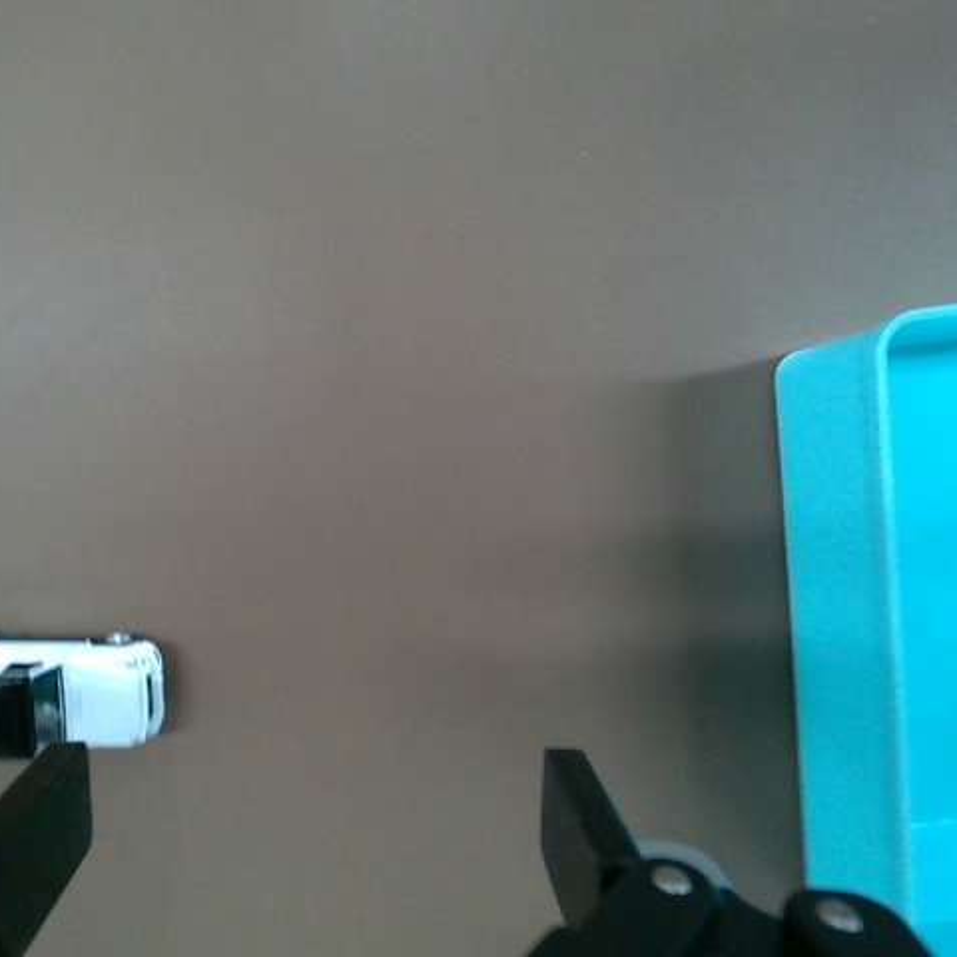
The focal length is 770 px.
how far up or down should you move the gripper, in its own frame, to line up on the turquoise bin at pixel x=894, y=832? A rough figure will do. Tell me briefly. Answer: Offset is 95 mm down.
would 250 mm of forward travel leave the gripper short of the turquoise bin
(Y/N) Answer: N
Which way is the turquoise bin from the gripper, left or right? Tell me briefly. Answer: right
